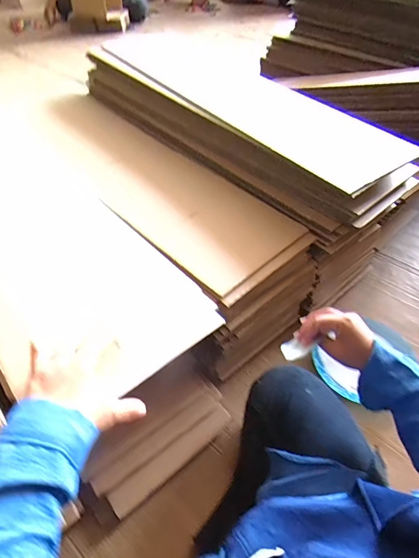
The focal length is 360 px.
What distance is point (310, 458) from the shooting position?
1.710 feet

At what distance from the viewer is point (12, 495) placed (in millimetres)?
264

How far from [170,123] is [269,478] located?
0.90 m

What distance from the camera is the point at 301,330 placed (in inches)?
22.03

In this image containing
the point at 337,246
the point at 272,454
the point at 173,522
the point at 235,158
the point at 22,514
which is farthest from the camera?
the point at 235,158

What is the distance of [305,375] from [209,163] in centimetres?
57.2

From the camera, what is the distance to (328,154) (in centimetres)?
109.1

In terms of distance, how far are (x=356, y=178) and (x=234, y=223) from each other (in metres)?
0.51

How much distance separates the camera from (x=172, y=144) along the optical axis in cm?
100.6

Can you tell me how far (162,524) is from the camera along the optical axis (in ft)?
2.12

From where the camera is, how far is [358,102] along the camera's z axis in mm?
1410

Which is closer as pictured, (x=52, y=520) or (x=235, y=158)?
(x=52, y=520)

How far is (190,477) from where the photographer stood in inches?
27.14

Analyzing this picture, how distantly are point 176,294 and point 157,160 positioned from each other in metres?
0.49

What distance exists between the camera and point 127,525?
623 mm

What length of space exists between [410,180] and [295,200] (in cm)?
29.4

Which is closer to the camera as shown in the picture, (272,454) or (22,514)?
(22,514)

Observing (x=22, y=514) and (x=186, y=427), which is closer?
(x=22, y=514)

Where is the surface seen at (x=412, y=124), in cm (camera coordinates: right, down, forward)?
(72.4, -55.0, 128.0)

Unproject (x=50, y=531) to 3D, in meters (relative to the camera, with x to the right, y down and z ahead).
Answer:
(-0.120, 0.191, 0.271)

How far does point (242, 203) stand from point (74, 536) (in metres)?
0.72

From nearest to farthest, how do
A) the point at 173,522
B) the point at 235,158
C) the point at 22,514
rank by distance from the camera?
the point at 22,514, the point at 173,522, the point at 235,158

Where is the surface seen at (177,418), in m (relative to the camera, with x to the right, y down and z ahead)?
(-0.062, 0.274, 0.706)
